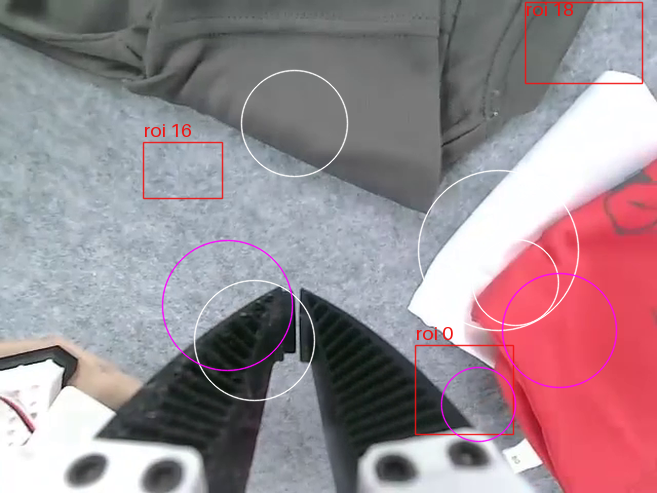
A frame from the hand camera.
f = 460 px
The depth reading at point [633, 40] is 21.1 cm.
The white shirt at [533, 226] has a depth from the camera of 22.1 cm.
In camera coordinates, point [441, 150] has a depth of 22.1 cm.
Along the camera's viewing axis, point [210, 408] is 8.8 cm out.
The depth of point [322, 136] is 21.6 cm.
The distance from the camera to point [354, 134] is 21.6 cm.
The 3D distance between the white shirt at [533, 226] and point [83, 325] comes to 23.0 cm.
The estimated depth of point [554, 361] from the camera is 21.3 cm.
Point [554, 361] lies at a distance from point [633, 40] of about 15.0 cm.
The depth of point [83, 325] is 24.2 cm.
